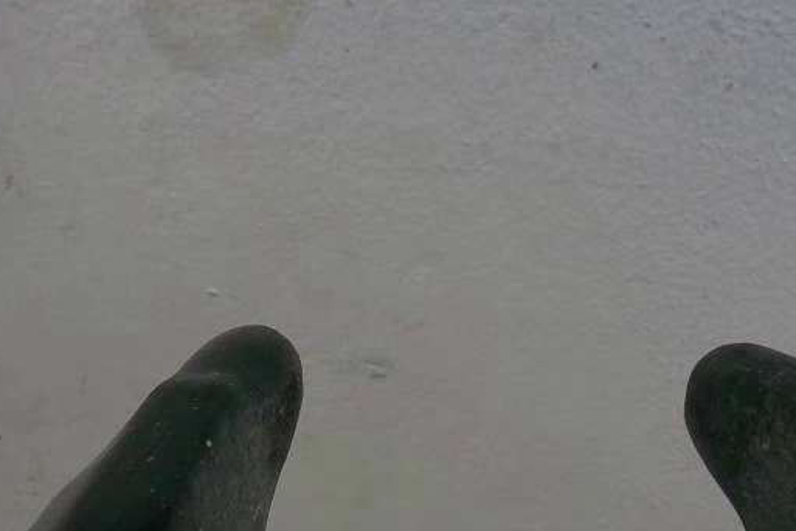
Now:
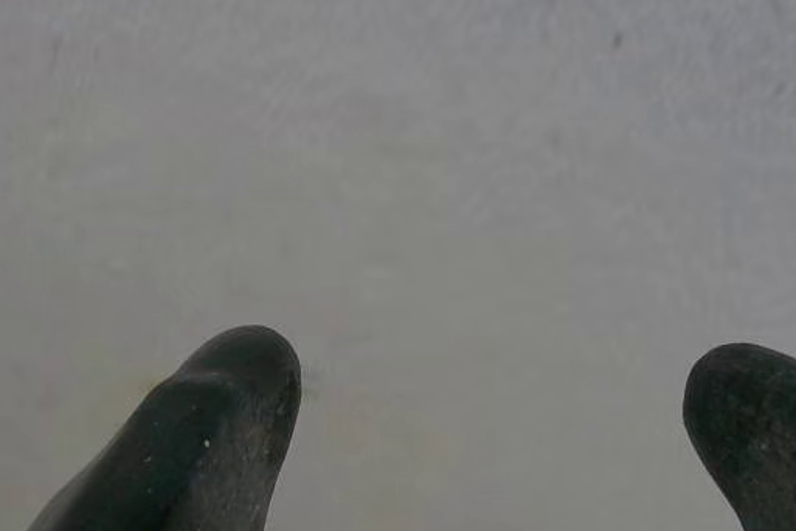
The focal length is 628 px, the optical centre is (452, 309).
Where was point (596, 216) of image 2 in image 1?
[597, 206]
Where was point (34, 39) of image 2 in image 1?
[137, 121]
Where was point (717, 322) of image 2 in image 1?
[708, 280]
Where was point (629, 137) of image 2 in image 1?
[614, 140]
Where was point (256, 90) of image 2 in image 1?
[314, 139]
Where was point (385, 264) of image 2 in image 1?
[430, 265]
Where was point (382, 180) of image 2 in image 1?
[421, 198]
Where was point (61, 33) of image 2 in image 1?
[157, 113]
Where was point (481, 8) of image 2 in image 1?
[484, 55]
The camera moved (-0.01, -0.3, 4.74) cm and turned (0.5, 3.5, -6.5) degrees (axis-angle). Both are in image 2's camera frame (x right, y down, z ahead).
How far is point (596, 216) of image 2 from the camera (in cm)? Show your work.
In image 1: (597, 206)
Lens distortion: small
With the camera's turn undone = (597, 206) rotated by (-0.5, -3.5, 6.5) degrees = (567, 228)
Disparity in x = 567 − 596 = -29 px
Pixels from centre = 567 − 452 = 115 px
Depth = (focal length × move right − pixels from centre × move ahead) ÷ disparity = (628 × (-0.01) − 115 × 4.74) ÷ (-29) = (-6.28 − 545.1) ÷ (-29) = -551.38 ÷ (-29) = 19.0 cm
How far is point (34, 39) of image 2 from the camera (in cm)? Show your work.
In image 1: (137, 121)
Lens distortion: small
With the camera's turn undone = (137, 121) rotated by (-0.5, -3.5, 6.5) degrees = (113, 83)
Disparity in x = 113 − 34 = 79 px
Pixels from centre = 113 − 452 = -339 px
Depth = (focal length × move right − pixels from centre × move ahead) ÷ disparity = (628 × (-0.01) − (-339) × 4.74) ÷ 79 = (-6.28 − (-1606.86)) ÷ 79 = 1600.58 ÷ 79 = 20.3 cm
